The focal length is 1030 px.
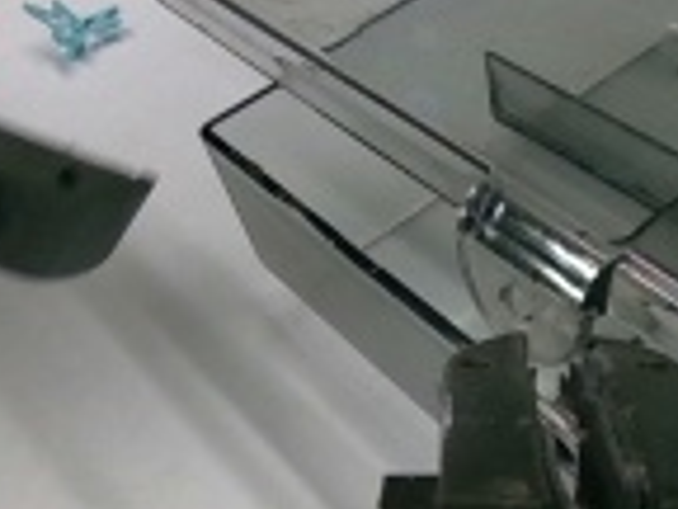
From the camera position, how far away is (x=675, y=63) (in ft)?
0.76

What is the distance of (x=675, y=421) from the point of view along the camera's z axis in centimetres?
8.0

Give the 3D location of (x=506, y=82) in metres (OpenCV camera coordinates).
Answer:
(0.034, -0.034, 0.204)

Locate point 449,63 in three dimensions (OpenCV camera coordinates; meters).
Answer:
(0.022, -0.037, 0.202)

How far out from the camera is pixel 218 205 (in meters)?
0.24

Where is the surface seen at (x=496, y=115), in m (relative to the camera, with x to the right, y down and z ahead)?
(0.033, -0.028, 0.213)

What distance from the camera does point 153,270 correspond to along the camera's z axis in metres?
0.23

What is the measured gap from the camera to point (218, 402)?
0.655ft

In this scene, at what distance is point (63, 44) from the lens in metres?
0.32

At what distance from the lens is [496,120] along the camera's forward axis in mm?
214

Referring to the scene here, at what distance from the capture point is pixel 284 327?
0.21 m

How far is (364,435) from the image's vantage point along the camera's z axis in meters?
0.18

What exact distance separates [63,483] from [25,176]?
0.07 meters

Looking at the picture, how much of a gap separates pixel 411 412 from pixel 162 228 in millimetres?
86
